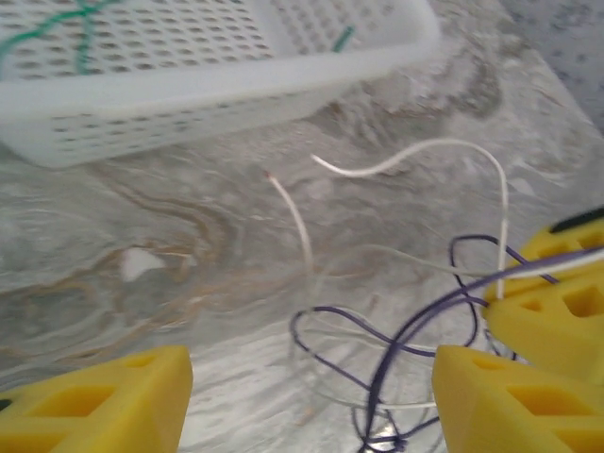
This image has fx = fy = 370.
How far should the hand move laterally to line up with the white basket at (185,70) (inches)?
The left/right displacement of the white basket at (185,70) relative to the tool tip is 1.8 in left.
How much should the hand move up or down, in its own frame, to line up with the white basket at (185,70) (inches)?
The up/down offset of the white basket at (185,70) from the tool axis, in the gripper's frame, is 2.6 in up.
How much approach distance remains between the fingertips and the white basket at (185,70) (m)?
Only counting the approach direction, the white basket at (185,70) is forward of the fingertip plane by 0.078 m.
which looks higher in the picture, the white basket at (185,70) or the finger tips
The white basket at (185,70) is higher in the picture.
